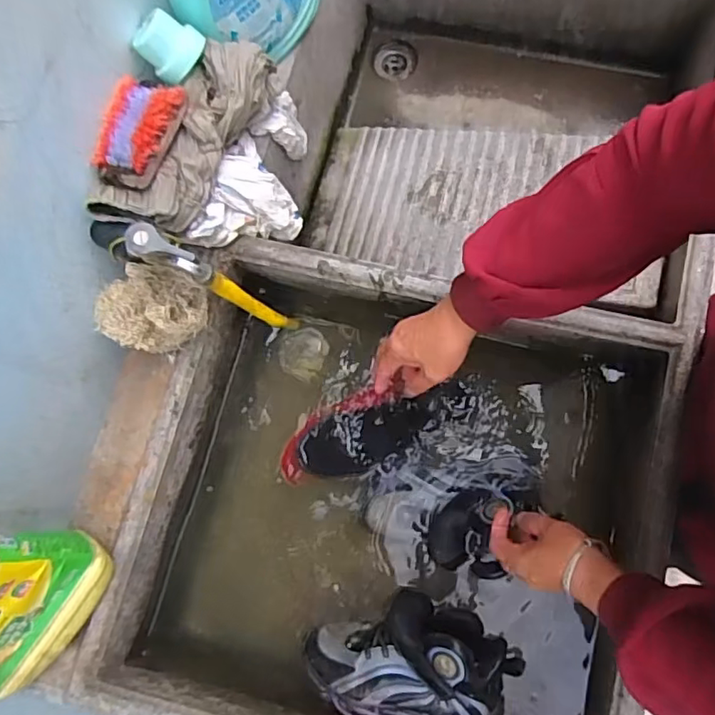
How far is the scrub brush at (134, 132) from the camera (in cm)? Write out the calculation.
Edges: (151, 83), (119, 187)
True size parallel to the image plane ≈ 10.4 cm
Size in the image = √((151 - 119)² + (187 - 83)²) = 109 px
Focal length ≈ 560 px
Depth = focal length · true size / size in the image = 560 · 10.4 / 109 = 53.4 cm
